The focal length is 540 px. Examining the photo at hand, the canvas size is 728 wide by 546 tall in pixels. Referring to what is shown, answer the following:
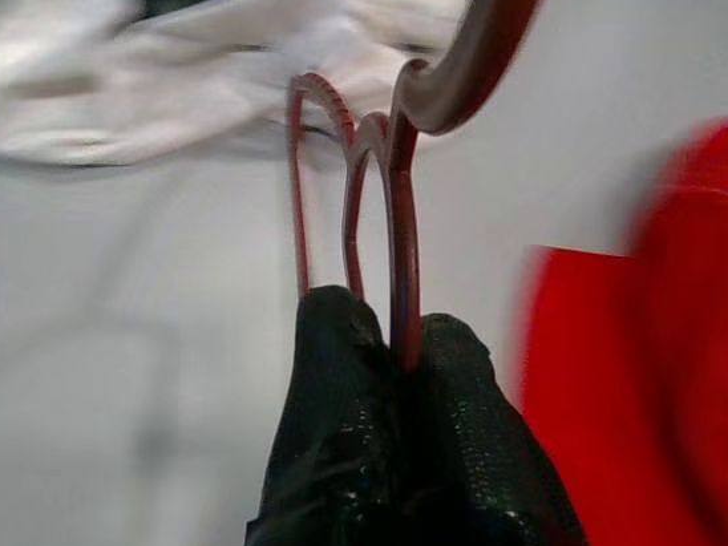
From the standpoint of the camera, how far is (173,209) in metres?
0.235

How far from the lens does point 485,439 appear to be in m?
0.063

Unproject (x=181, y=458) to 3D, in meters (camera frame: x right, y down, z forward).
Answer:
(-0.058, 0.059, 0.168)

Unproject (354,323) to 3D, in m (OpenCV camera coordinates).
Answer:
(-0.002, 0.008, 0.080)

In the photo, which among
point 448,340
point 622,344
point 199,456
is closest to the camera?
point 448,340

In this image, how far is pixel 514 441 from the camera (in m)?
0.064

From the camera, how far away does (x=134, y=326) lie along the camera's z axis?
196mm

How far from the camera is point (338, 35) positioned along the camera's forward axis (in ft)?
0.852

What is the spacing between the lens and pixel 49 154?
9.65 inches

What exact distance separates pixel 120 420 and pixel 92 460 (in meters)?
0.014

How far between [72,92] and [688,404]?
287mm

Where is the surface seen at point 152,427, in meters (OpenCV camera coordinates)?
(-0.069, 0.051, 0.173)

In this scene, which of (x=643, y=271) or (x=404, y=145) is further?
(x=643, y=271)

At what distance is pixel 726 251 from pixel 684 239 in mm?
20

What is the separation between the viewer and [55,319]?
0.195 meters

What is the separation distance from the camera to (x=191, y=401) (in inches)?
7.08

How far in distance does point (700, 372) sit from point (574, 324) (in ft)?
0.150

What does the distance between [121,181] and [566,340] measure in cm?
20.4

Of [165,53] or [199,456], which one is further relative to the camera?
[165,53]

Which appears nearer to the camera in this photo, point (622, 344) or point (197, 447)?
point (197, 447)

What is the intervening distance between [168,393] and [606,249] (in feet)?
0.652

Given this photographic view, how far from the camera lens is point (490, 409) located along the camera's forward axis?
0.221ft

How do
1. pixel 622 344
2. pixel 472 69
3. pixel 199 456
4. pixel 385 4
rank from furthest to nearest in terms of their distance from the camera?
pixel 385 4 → pixel 622 344 → pixel 199 456 → pixel 472 69
